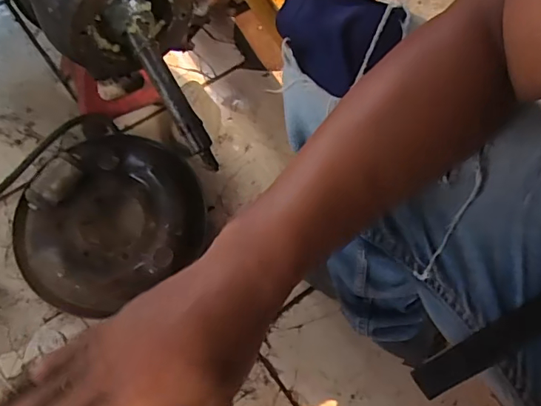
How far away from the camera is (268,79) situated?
0.880m

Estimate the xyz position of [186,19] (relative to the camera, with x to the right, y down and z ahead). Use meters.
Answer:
(-0.096, -0.209, 0.564)

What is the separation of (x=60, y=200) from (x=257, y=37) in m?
0.483

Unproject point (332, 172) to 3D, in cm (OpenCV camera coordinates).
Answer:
(3.4, -1.7, 27.0)

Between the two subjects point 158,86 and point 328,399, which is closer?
point 158,86

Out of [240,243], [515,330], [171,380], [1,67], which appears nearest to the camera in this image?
[171,380]

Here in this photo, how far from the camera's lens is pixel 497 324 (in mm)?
342

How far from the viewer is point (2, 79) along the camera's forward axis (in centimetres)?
86.0

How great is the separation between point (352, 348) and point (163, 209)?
0.333 metres

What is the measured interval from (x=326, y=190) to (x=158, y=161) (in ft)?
1.701

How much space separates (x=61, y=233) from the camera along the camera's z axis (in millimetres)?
706

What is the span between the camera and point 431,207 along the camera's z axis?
353mm

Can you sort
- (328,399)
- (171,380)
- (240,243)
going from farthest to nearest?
(328,399)
(240,243)
(171,380)

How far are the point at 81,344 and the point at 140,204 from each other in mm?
469

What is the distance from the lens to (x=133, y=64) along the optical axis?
57.3cm

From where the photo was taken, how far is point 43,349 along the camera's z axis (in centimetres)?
67.3

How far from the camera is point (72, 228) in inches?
28.17

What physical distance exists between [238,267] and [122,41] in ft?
1.302

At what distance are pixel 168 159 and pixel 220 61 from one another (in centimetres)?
23.7

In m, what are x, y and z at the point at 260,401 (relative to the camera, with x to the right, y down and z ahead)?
(-0.013, 0.262, 0.647)

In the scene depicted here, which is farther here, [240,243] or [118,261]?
[118,261]

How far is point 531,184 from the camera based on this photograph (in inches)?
13.48
